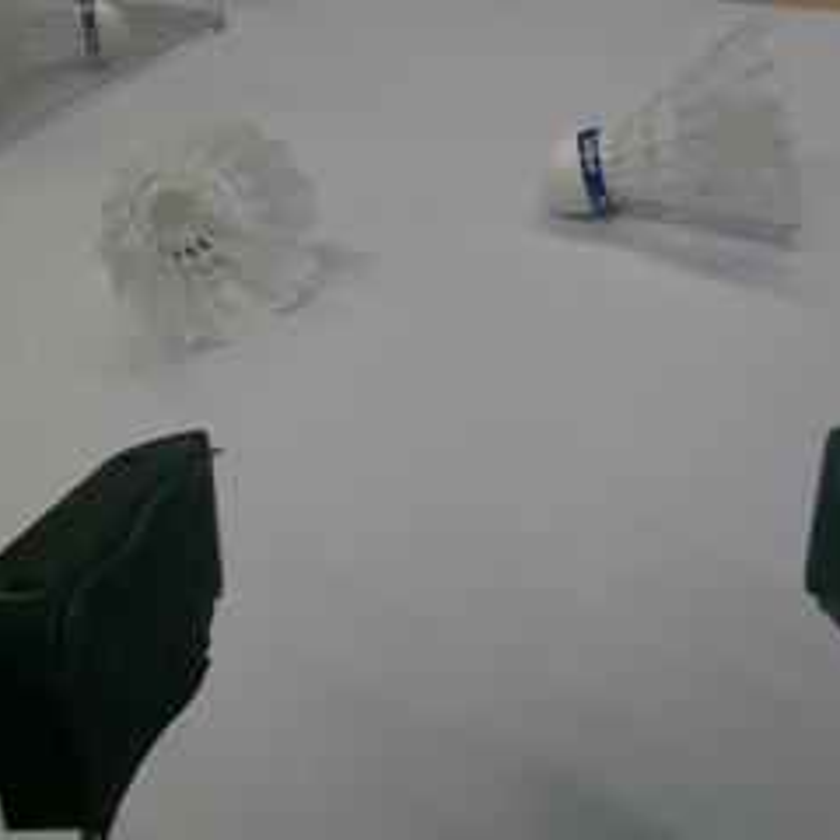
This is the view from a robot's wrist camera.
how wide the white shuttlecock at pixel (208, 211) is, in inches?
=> 2.5 in
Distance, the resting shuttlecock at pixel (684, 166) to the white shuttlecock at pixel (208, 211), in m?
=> 0.141 m
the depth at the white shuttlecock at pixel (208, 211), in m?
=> 0.217 m
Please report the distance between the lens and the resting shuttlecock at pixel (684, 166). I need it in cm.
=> 22.7 cm
